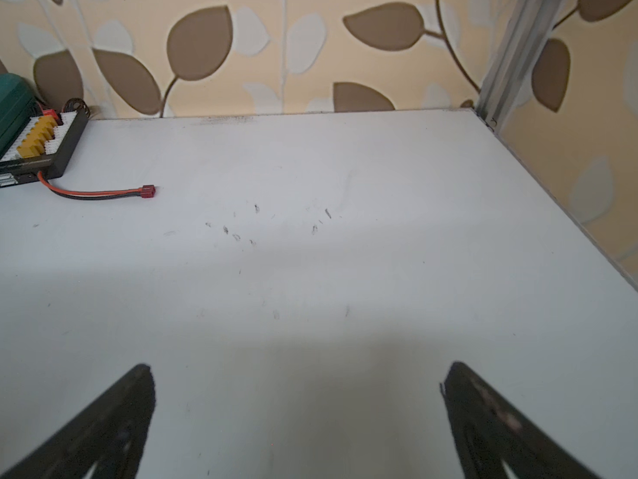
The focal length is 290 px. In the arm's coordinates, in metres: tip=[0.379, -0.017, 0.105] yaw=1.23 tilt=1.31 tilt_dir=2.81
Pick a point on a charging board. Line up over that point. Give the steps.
Charging board: at (39, 147)
Where the gripper would land: (301, 456)
Error right in the picture ≈ -0.310 m
Error up in the picture ≈ 0.268 m
Picture right, in the arm's axes = (cos(yaw), sin(yaw)) = (cos(1.23), sin(1.23)) = (0.334, 0.942)
Picture up, in the arm's axes = (-sin(yaw), cos(yaw)) = (-0.942, 0.334)
Move = error right × picture right + error up × picture up = -0.310 × (0.334, 0.942) + 0.268 × (-0.942, 0.334) = (-0.356, -0.203) m
Goal = tip + move = (0.379, -0.017) + (-0.356, -0.203) = (0.023, -0.220) m
Distance to move = √((-0.356)² + (-0.203)²) = 0.410 m
Already lined up (within 0.02 m)? 0.410 ≥ 0.02, so no
